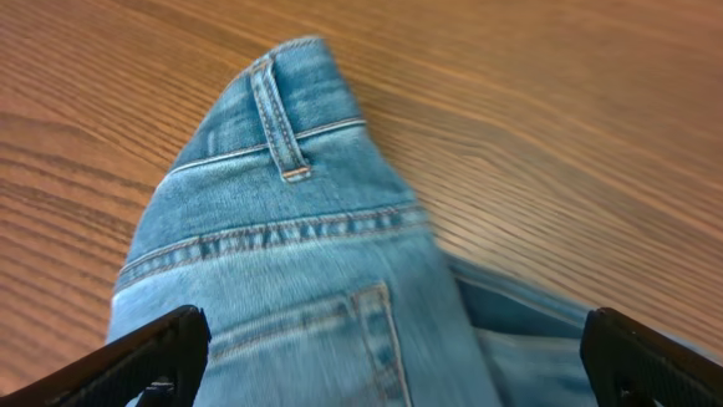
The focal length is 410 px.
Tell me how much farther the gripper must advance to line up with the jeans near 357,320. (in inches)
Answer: about 2.0 in
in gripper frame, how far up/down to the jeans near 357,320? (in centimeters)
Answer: 4.6 cm down
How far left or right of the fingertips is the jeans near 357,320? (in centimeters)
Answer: 1.5 cm left
